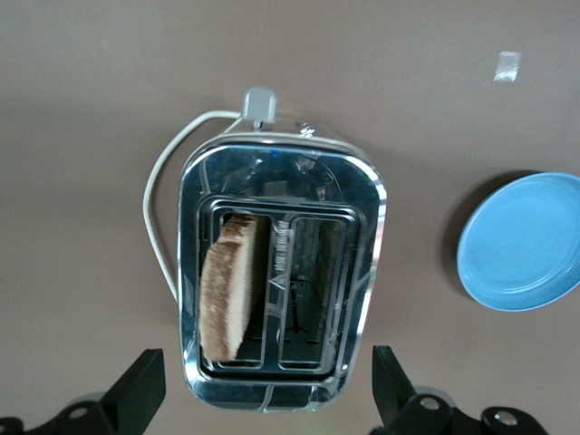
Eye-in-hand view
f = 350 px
Camera-to-spot at [535, 229] range in inches? Round it. Answer: 18
Is the spot at [234, 272] farther from the camera than the spot at [78, 35], or is it the other way around? Answer: spot at [78, 35]
The spot at [392, 337] vs the spot at [285, 340]: is the first one farther from the camera? Answer: yes
